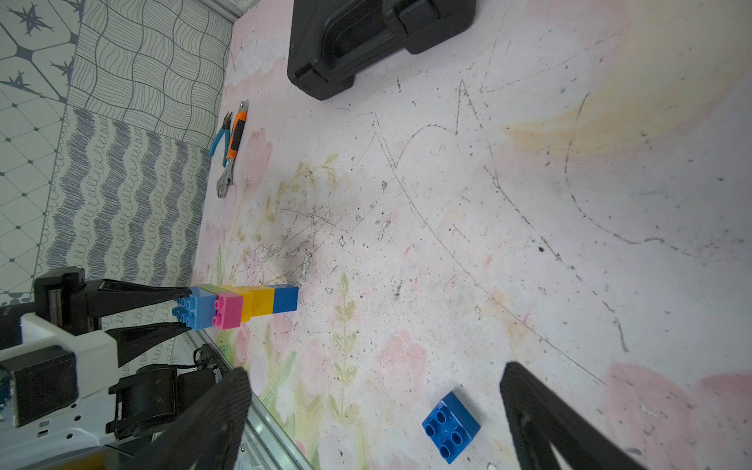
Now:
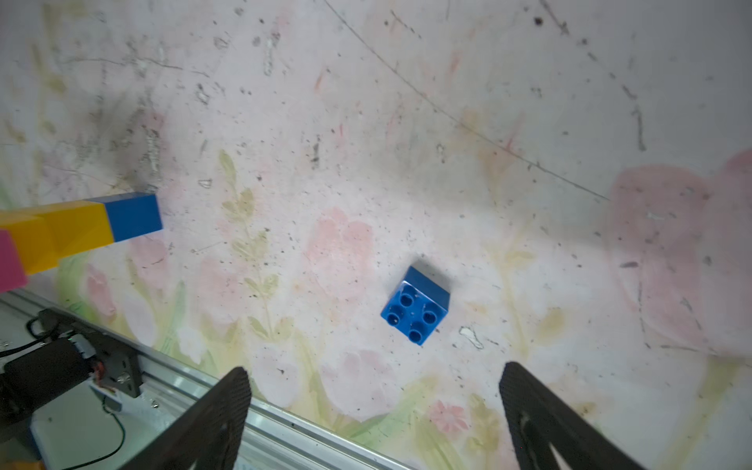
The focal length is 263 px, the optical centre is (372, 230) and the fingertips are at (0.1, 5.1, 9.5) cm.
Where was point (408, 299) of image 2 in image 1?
[442, 416]
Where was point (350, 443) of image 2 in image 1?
out of view
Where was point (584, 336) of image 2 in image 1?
out of view
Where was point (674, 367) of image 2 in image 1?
out of view
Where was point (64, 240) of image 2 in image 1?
[254, 307]
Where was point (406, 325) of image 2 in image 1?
[439, 440]
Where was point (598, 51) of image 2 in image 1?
[582, 275]
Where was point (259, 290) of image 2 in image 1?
[341, 375]
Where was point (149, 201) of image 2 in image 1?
[294, 292]
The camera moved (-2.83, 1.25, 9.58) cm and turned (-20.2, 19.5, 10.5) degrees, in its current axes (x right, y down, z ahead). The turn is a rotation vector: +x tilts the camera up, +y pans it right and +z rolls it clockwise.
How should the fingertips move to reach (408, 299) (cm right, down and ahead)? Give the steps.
Match in image 1: (442, 416)
Lens distortion: small
With the camera's turn undone = (442, 416) rotated by (20.2, -19.5, -10.5) degrees = (366, 291)
Disparity in x = 366 - 408 = -42 px
Pixels from centre = 366 - 372 = -6 px
Depth = (focal length · move right - pixels from centre · move ahead) / disparity = (263 · (-2.83) - (-6) · 9.58) / (-42) = (-744.29 - (-57.48)) / (-42) = -686.81 / (-42) = 16.4 cm
Right of the camera ≈ 2.2 cm
Down from the camera ≈ 4.0 cm
From the fingertips = (right, down, depth) - fingertips = (2.2, 4.0, 16.4) - (0.1, 5.1, 9.5) = (2.1, -1.1, 6.9) cm
Would closing now pinch that exact spot? no
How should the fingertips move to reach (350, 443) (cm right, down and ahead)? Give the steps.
Match in image 1: out of view, so can't triangulate
Depth by eye ≈ 24.2 cm
Right of the camera ≈ -2.0 cm
Down from the camera ≈ 18.3 cm
From the fingertips = (right, down, depth) - fingertips = (-2.0, 18.3, 24.2) - (0.1, 5.1, 9.5) = (-2.1, 13.2, 14.7) cm
Would closing now pinch that exact spot? no
